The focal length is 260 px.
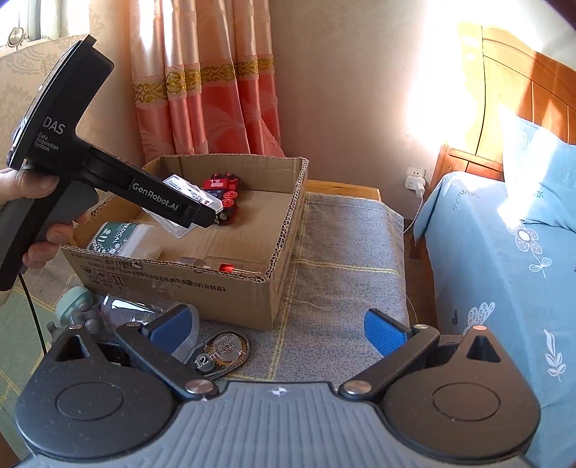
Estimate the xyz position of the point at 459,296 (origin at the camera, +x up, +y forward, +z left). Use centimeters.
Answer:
(-13.8, 60.3, -49.6)

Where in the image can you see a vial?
(223, 265)

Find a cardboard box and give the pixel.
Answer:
(230, 288)

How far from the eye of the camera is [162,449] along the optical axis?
3.5cm

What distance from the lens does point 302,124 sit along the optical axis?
1010 mm

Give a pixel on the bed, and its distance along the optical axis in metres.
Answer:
[504,270], 0.448 metres

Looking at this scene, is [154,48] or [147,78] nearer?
[154,48]

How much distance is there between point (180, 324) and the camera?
4.45 inches

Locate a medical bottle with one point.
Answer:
[122,239]

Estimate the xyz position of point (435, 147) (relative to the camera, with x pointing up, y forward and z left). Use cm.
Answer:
(42.5, 95.7, -67.6)

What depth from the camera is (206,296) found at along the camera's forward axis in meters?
0.224

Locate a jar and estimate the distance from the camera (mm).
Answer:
(119, 306), 215 mm

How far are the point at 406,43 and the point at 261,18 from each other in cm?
54.4

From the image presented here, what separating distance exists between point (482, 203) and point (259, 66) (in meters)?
0.862

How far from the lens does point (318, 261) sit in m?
0.326

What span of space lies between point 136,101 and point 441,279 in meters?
0.993

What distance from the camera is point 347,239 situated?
0.355 m

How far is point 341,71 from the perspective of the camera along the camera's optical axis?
2.776ft

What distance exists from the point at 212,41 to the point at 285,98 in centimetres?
47.8

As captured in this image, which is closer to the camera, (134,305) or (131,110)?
(134,305)

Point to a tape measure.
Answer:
(223, 351)

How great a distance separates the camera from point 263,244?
327 mm

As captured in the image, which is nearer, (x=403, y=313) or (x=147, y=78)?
(x=403, y=313)
